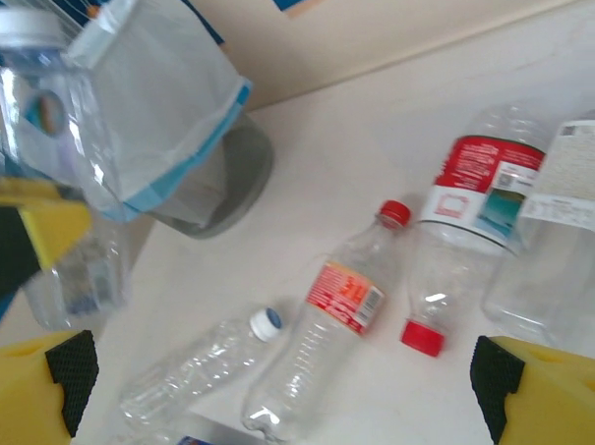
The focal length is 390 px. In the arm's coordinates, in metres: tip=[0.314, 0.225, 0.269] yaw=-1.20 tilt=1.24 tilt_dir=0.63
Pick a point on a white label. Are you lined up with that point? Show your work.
White label: at (565, 205)
Going straight down, the gripper lands: below the image
Offset right in the image ≈ 0.090 m
Offset up in the image ≈ 0.129 m
Image right, in the arm's axes = (cos(yaw), sin(yaw)) = (cos(-1.20), sin(-1.20)) = (0.362, -0.932)
Image up, in the arm's axes = (-sin(yaw), cos(yaw)) = (0.932, 0.362)
Move = offset right × image right + offset up × image up = 0.090 × (0.362, -0.932) + 0.129 × (0.932, 0.362) = (0.153, -0.037) m
Target = tip + move = (0.314, 0.225) + (0.153, -0.037) = (0.467, 0.188) m
Length of the move = √(0.153² + (-0.037)²) = 0.157 m
Lined up (within 0.02 m)? 0.157 ≥ 0.02, so no
